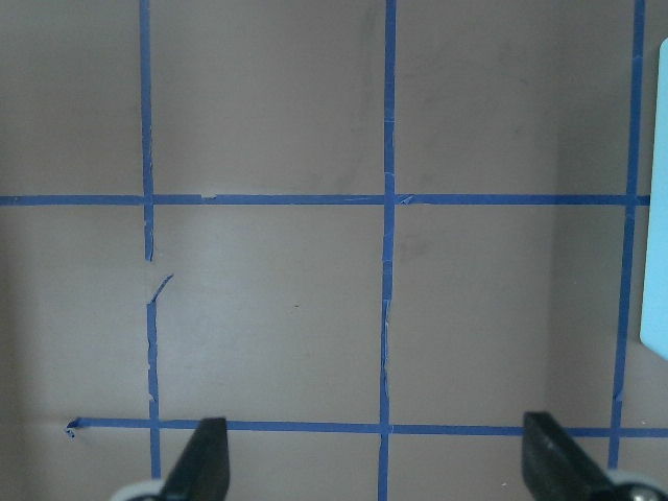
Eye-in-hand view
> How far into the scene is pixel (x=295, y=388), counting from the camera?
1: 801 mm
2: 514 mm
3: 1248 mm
2
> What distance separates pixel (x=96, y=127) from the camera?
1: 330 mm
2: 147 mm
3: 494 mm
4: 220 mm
3
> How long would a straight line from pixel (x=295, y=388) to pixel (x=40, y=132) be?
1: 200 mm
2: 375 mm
2
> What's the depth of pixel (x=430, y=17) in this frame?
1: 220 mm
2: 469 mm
2
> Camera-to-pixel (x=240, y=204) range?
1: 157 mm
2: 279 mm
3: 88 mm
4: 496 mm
4
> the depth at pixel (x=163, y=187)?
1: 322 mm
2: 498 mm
2
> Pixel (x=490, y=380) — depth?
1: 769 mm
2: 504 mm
2
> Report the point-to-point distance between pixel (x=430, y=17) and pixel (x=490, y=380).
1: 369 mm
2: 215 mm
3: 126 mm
1
